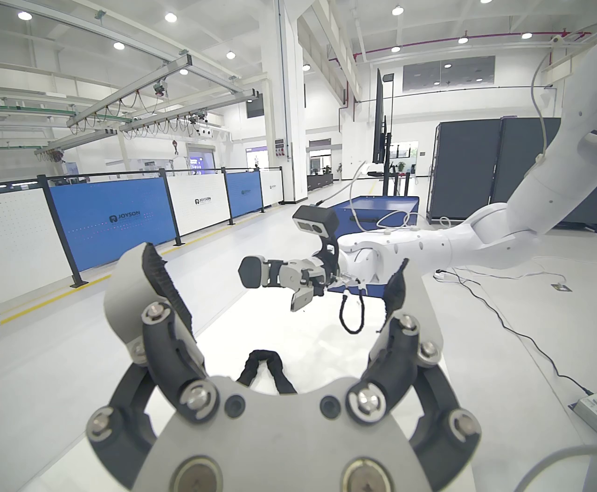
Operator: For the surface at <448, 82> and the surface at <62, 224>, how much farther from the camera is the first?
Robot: ~3.2 metres
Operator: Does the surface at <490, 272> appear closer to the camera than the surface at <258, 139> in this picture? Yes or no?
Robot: Yes
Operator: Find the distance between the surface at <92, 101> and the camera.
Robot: ~4.7 metres
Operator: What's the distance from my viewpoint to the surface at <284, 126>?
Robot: ~5.0 metres
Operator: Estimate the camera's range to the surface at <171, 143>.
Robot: ~5.5 metres
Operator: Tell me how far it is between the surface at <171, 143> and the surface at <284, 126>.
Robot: ~2.9 metres
